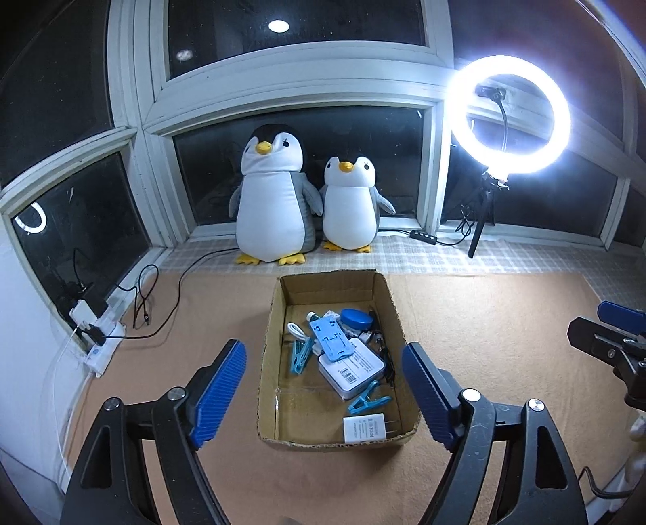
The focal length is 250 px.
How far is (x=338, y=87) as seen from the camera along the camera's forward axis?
1.268 feet

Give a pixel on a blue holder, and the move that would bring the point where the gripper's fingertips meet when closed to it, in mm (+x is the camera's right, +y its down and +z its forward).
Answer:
(328, 337), offset (6, 52, 204)

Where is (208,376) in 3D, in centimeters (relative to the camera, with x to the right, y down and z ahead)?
(-4.4, 3.8, 8.1)

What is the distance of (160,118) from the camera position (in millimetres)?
417

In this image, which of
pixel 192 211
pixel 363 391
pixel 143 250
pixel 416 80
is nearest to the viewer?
pixel 363 391

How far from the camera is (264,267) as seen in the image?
529mm

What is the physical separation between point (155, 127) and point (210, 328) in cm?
51.2

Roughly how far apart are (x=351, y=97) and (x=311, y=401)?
0.55m

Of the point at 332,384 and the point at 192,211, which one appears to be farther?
the point at 192,211

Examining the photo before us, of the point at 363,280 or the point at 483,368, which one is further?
the point at 363,280

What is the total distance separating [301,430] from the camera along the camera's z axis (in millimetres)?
260

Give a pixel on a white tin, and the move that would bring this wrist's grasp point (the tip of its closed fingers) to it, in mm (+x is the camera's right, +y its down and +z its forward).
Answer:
(355, 370), offset (38, 85, 164)

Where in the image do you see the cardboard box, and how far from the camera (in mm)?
(274,323), 347 mm

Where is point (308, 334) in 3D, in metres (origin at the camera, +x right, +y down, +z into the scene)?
(-0.026, 0.092, 0.373)

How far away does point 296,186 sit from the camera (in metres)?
0.48

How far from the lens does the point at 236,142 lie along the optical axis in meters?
0.52

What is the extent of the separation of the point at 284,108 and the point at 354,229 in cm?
31.7

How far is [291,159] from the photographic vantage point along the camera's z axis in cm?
45.2

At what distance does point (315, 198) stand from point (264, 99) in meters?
0.25

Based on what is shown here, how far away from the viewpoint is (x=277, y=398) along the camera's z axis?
0.29m
